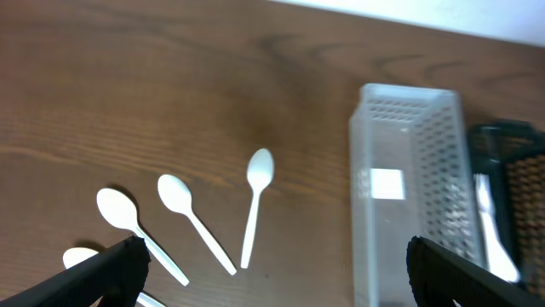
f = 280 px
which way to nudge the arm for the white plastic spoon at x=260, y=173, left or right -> left
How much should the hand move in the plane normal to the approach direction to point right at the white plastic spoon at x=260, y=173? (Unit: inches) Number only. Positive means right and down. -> (-0.8, 5.1)
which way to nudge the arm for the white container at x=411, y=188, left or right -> right
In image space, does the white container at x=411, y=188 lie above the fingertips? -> yes
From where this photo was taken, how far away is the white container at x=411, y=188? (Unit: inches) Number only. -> 16.5
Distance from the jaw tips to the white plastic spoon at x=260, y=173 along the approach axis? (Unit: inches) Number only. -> 11.0
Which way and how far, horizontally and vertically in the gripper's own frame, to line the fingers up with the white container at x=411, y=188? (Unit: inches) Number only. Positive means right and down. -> (8.2, 6.2)
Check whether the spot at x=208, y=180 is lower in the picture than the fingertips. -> no
